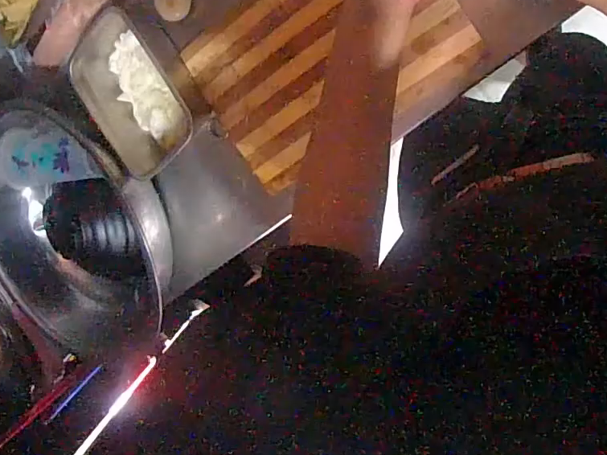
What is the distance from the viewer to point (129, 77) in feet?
1.945

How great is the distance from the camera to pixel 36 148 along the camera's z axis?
2.010 feet

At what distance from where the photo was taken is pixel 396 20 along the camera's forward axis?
0.318 meters

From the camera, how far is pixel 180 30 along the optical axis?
1.809ft

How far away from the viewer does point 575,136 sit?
0.474 metres

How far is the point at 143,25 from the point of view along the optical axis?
563 mm
